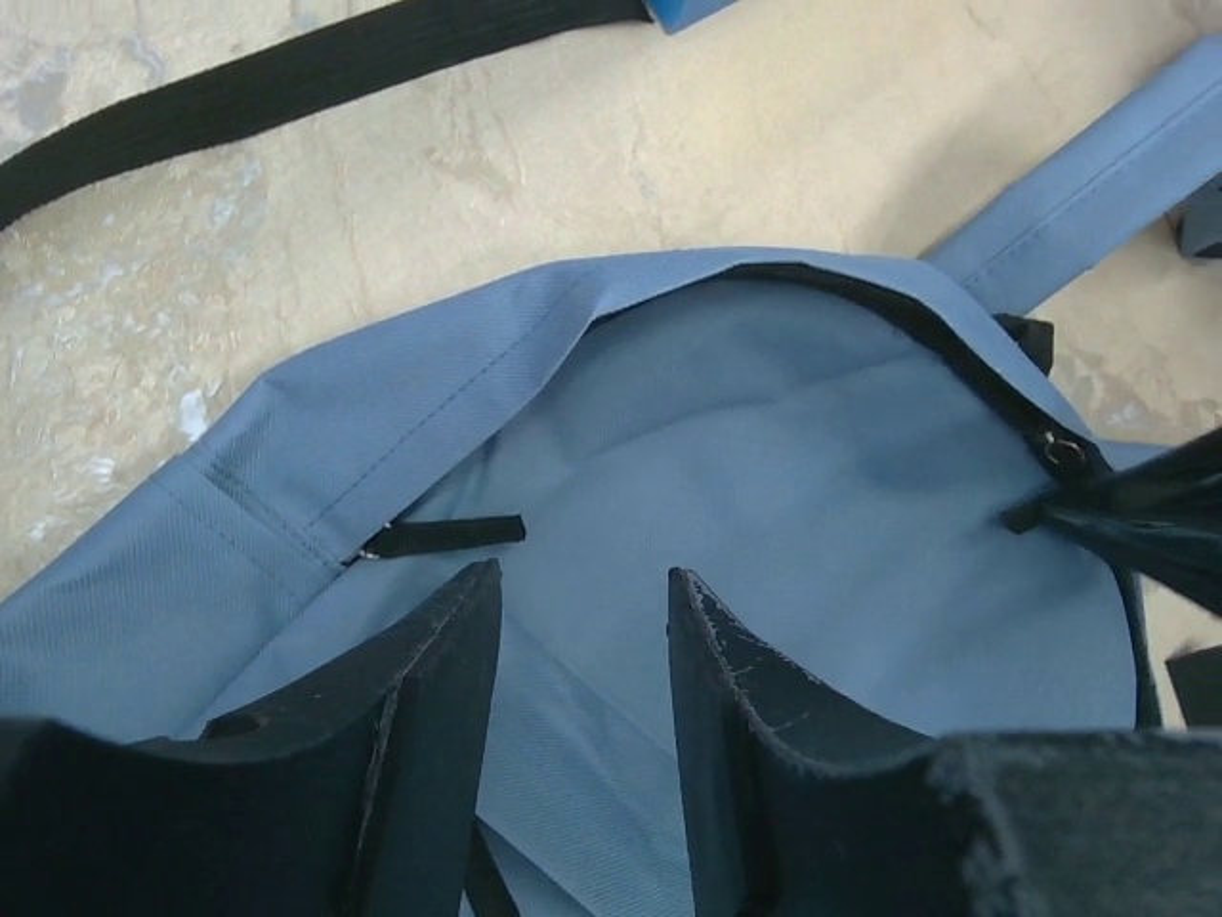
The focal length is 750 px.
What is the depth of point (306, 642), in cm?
21.5
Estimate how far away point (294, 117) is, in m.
0.26
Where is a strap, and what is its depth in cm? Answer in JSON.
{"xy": [371, 52], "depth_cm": 27.3}
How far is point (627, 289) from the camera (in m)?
0.21
